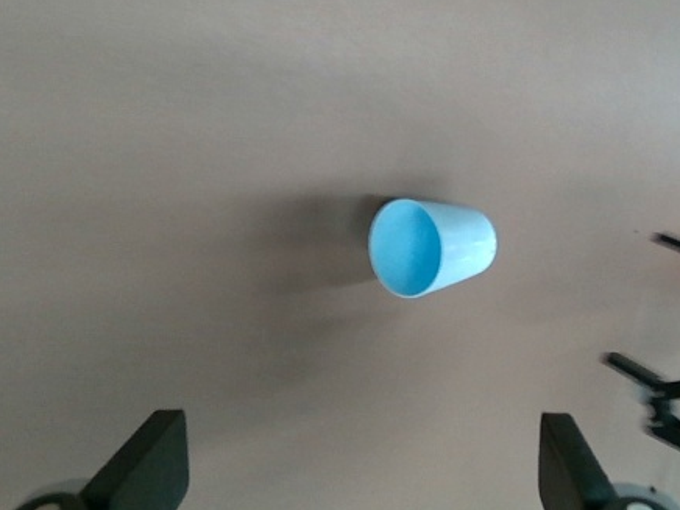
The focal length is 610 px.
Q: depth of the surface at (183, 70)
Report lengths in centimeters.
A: 37.0 centimeters.
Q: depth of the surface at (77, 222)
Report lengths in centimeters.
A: 36.6 centimeters.
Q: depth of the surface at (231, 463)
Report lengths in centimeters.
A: 48.2 centimeters.
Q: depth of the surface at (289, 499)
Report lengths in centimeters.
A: 52.6 centimeters.
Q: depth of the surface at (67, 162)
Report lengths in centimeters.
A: 35.4 centimeters.
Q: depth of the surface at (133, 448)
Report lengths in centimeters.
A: 13.6 centimeters.
